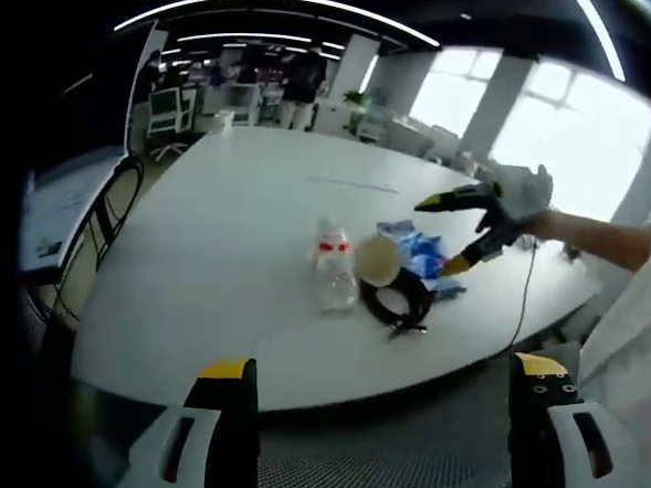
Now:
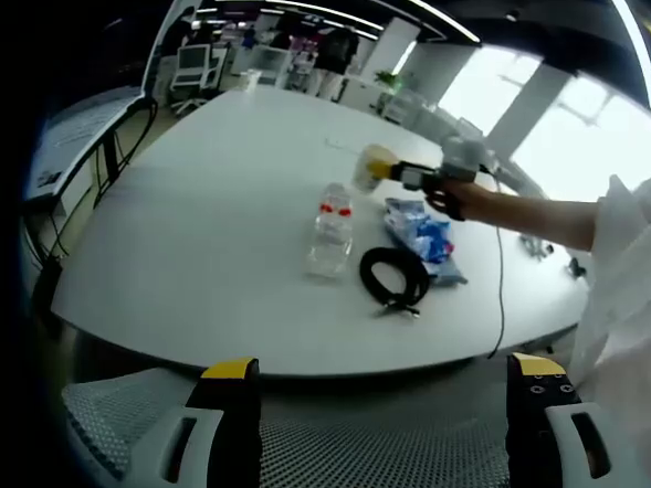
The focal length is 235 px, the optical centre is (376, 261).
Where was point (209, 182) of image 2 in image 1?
[206, 234]
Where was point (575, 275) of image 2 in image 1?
[570, 258]
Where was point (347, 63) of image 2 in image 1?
[316, 89]
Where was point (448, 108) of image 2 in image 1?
[419, 118]
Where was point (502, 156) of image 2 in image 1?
[479, 155]
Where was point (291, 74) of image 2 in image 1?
[261, 107]
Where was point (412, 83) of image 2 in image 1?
[380, 98]
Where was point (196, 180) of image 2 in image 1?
[193, 233]
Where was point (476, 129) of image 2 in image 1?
[451, 134]
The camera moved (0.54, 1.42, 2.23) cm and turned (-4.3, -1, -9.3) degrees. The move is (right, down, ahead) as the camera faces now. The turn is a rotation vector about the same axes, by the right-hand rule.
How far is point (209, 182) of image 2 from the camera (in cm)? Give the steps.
Same point in image 1: (206, 234)
Lens distortion: too large to triangulate
Depth by eye ~ 30.8 cm
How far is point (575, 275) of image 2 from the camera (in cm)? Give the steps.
Same point in image 1: (570, 258)
Lens distortion: too large to triangulate
Depth by eye ~ 110.8 cm
